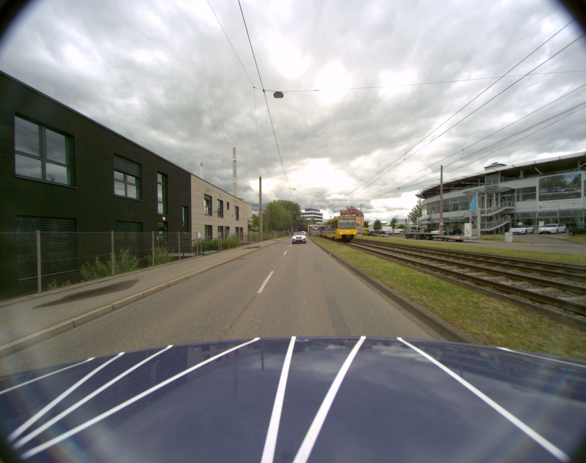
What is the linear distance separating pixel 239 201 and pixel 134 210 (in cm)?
2230

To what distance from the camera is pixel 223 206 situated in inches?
1101

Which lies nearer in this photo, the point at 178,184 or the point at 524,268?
the point at 524,268

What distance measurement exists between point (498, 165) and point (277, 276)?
53.4 metres

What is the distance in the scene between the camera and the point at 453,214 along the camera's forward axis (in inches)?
1872

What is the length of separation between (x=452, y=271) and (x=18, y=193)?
55.3 feet

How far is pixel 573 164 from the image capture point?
35622mm

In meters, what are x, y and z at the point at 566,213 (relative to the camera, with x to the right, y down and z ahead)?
(43.19, -3.18, 32.68)

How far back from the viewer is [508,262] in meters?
9.47

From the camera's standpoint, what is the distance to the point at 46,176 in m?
10.6

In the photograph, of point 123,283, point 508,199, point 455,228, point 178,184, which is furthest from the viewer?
point 455,228

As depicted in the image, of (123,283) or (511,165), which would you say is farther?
(511,165)

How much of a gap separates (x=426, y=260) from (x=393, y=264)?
9.00 feet

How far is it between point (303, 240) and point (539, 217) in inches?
1625

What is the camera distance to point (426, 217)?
57.9 metres

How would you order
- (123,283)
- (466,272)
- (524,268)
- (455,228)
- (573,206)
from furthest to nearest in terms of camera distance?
(455,228), (573,206), (524,268), (466,272), (123,283)

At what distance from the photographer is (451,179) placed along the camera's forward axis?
45.9m

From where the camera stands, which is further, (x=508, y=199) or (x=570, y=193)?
(x=508, y=199)

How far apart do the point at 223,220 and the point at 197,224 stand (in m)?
6.82

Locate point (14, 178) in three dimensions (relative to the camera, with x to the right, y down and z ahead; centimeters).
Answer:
(-1031, -203, 760)

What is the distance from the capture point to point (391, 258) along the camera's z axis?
11.4 metres

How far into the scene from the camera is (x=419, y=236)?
35.6 metres

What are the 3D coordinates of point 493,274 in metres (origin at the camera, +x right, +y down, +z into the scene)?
(6.96, 1.40, 7.19)
